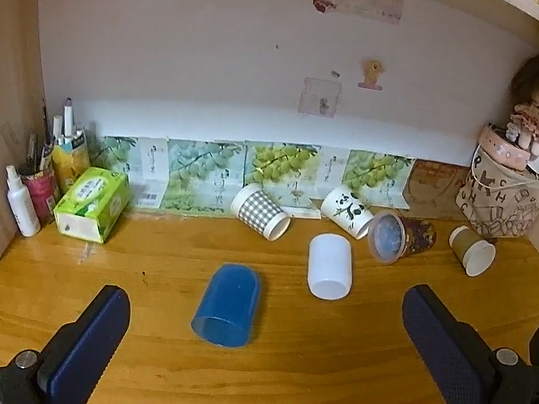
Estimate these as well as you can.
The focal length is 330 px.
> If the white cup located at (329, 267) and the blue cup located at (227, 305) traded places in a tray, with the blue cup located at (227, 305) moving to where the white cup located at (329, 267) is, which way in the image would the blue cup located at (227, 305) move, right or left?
Right
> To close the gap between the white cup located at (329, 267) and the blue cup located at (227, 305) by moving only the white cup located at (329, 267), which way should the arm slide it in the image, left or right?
Left
